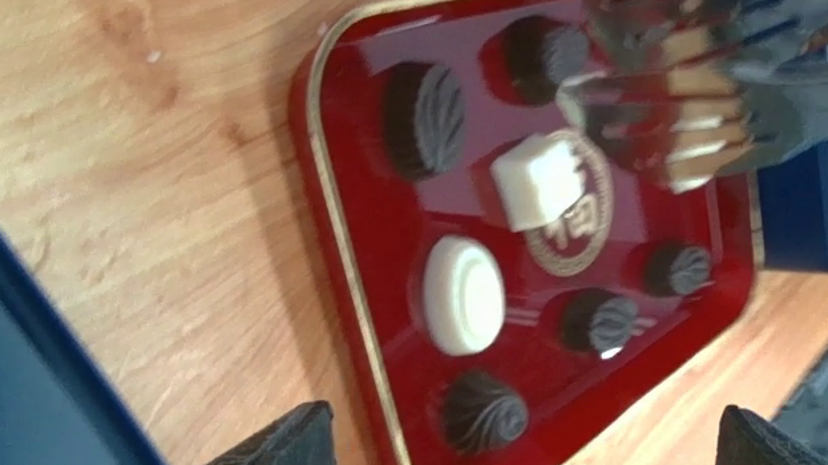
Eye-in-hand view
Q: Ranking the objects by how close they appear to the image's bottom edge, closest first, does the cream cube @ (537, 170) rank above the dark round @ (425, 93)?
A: Yes.
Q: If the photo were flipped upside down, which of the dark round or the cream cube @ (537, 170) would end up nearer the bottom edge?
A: The dark round.
